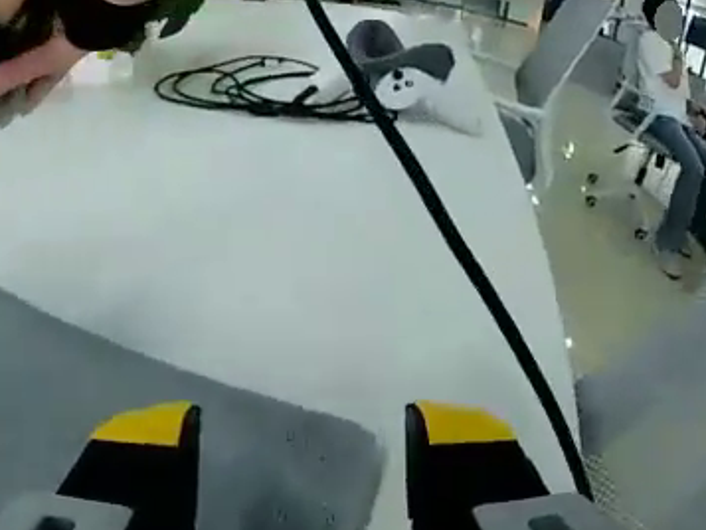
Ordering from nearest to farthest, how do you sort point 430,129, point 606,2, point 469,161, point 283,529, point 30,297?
point 283,529 < point 30,297 < point 469,161 < point 430,129 < point 606,2

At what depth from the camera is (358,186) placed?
34.7 centimetres

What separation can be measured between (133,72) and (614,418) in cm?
68.2

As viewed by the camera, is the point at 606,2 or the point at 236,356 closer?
the point at 236,356

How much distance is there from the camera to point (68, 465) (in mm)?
138

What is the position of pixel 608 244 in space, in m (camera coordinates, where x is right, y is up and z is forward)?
(1.342, 0.072, 1.907)

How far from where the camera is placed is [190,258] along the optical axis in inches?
9.92

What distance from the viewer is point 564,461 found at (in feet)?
0.591

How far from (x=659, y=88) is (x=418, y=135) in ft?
6.735

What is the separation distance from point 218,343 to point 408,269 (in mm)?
131

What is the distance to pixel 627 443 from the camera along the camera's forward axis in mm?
186

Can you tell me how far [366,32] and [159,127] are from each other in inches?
13.74

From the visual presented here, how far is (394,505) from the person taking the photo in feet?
0.519

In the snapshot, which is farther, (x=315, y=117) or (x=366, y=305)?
(x=315, y=117)

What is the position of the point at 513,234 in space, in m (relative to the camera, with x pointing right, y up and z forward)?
(0.132, 0.023, 0.328)

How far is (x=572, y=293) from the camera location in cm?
159.3

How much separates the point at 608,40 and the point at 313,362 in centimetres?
622.5

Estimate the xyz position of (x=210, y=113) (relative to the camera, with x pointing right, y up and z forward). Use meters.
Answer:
(-0.159, 0.167, 0.428)

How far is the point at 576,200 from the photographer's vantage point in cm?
220.6

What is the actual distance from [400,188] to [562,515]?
0.314 m

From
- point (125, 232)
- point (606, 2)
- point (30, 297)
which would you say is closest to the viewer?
point (30, 297)

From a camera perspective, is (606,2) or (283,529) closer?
(283,529)

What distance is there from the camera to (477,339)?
0.238m
